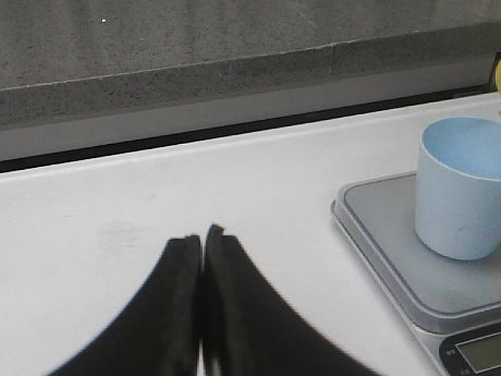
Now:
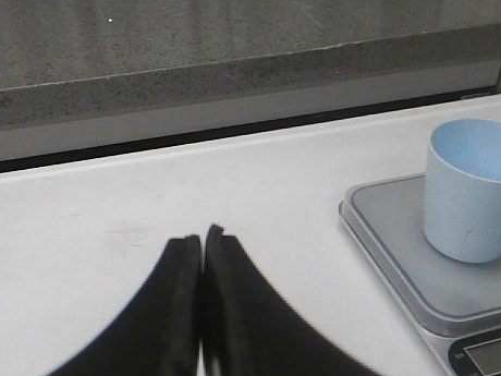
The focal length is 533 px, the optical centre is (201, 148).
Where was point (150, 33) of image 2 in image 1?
[143, 33]
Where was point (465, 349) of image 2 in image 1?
[456, 345]
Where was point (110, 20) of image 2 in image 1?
[104, 20]
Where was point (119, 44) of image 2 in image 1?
[112, 44]
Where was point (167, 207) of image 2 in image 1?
[160, 207]
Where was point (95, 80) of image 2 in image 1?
[88, 80]
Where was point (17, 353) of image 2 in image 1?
[10, 354]
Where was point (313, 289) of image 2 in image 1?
[305, 287]
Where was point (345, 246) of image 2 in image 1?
[338, 245]
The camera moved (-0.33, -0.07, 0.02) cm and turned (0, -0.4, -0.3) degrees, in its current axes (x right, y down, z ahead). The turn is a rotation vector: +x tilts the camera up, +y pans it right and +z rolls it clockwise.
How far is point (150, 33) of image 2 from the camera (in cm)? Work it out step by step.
Match in image 1: (143, 33)
Lens distortion: small
Corrected for the turn = (143, 33) rotated by (0, 0.4, 0.3) degrees = (147, 33)
Disparity in x = 147 - 150 = -3 px, too small to triangulate
Depth ≈ 61.4 cm
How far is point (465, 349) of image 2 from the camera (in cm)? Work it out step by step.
Match in image 1: (456, 345)
Lens distortion: small
Corrected for the turn = (456, 345) rotated by (0, 0.4, 0.3) degrees = (460, 347)
Disparity in x = 460 - 465 = -5 px, too small to triangulate
Depth ≈ 34.4 cm
